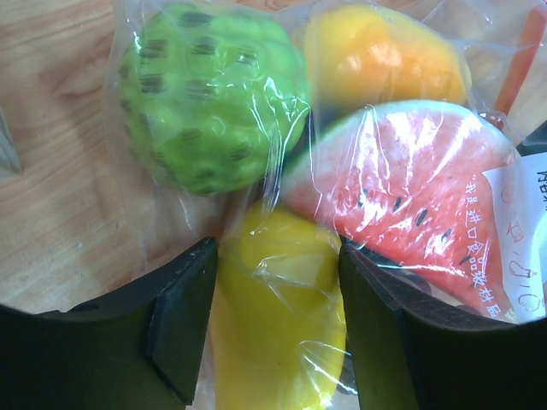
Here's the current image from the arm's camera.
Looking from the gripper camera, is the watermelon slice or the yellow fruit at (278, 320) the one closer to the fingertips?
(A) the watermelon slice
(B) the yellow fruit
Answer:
B
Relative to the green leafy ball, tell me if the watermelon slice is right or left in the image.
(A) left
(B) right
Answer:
B
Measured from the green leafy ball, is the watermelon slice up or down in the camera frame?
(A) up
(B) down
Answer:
B
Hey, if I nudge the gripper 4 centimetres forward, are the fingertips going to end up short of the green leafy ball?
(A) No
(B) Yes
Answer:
A
